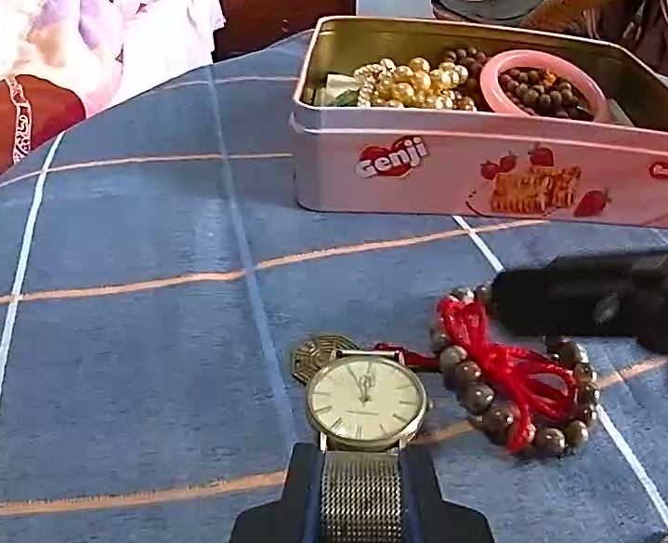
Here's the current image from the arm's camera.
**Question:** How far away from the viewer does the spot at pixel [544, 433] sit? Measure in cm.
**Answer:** Its depth is about 15.2 cm.

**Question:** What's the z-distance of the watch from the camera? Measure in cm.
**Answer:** About 13.8 cm from the camera.

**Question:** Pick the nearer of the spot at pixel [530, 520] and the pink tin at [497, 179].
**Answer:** The spot at pixel [530, 520].

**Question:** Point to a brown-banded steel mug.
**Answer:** I can't spot any brown-banded steel mug.

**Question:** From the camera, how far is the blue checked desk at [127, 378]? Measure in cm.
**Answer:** Depth: 17.0 cm.

